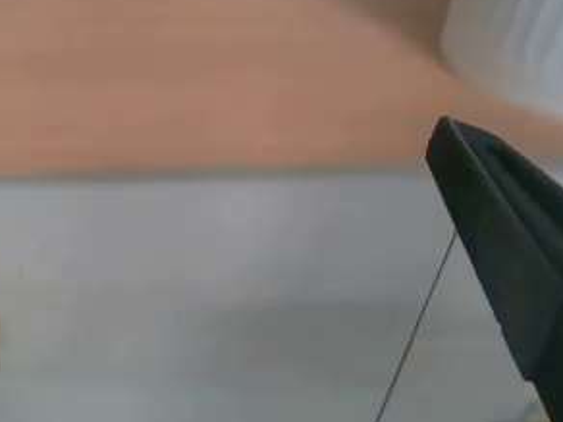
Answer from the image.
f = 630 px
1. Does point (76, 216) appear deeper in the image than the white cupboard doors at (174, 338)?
Nope
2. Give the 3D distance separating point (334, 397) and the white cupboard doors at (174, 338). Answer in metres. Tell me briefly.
Going straight from point (334, 397) to the white cupboard doors at (174, 338) covers 0.207m.
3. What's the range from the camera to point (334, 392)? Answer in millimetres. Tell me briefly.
In camera coordinates, point (334, 392) has a depth of 664mm.
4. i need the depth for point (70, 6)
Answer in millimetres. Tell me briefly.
From where the picture was taken, point (70, 6) is about 506mm away.
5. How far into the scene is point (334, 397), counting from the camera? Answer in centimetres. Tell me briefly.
From the viewpoint of this photo, point (334, 397) is 67.1cm away.
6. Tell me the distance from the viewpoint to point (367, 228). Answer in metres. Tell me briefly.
Along the camera's viewing axis, point (367, 228) is 0.481m out.
